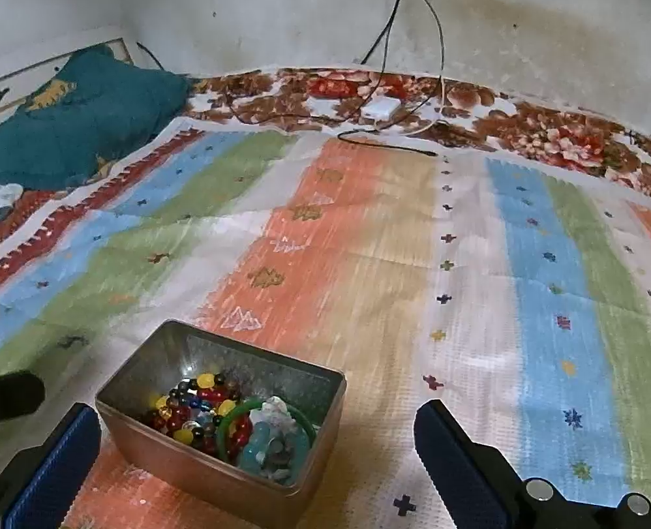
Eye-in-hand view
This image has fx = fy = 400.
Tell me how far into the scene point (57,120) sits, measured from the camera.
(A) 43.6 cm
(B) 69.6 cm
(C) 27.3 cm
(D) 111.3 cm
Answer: (B)
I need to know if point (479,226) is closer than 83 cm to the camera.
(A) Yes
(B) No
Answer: (A)
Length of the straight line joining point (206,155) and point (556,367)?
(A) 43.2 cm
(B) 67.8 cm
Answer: (B)
